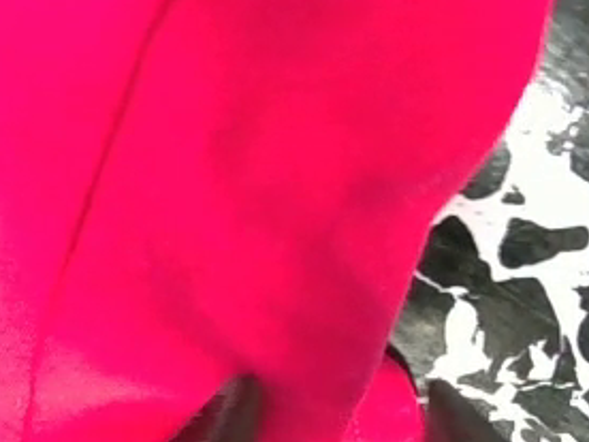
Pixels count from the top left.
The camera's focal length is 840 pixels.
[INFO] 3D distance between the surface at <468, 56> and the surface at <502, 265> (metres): 0.05
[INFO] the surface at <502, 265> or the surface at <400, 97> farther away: surface at <502, 265>
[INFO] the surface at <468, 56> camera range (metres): 0.13
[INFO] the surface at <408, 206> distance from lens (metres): 0.14
